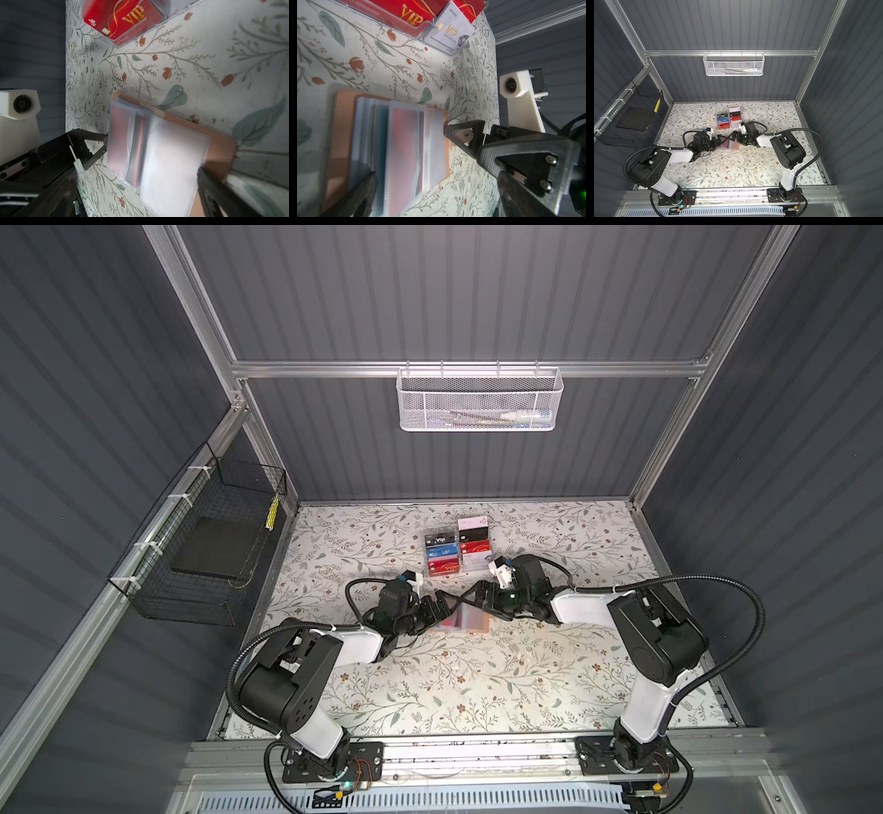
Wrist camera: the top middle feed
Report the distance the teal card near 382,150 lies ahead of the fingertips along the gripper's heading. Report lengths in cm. 1.5 centimeters or so.
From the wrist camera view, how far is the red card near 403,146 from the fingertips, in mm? 41 millimeters in a straight line.
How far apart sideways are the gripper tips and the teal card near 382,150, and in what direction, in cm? Close to 4.4 centimeters to the left.
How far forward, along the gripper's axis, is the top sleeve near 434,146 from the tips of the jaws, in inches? Approx. 2.6 inches.
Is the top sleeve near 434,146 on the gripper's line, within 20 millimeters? No.
